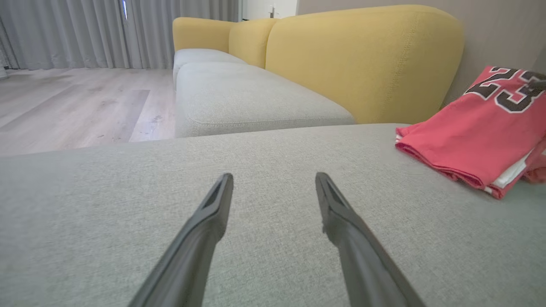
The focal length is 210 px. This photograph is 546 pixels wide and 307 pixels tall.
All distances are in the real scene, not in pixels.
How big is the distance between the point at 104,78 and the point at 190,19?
3.743 ft

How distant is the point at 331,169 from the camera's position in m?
0.264

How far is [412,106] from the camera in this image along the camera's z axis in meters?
0.674

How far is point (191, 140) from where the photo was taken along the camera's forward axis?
12.99 inches

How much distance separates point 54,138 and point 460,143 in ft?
5.172

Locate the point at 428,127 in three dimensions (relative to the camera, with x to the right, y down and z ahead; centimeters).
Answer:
(25.5, -5.8, 33.5)

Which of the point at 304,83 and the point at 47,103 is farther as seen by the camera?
the point at 47,103

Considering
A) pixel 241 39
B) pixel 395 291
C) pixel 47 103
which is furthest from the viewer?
pixel 241 39

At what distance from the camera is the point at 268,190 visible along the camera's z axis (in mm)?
217

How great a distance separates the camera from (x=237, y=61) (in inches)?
63.69

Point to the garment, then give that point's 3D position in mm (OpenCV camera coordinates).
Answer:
(477,132), at (299, -44, 292)

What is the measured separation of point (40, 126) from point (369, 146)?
5.516 ft

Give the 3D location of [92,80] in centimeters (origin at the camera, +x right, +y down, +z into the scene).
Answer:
(-189.3, -85.9, 209.9)

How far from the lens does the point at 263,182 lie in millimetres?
228

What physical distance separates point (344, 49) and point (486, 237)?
76.1cm

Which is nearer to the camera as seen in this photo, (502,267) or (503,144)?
(502,267)

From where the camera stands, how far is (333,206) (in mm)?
80

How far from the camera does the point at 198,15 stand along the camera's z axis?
9.419 feet
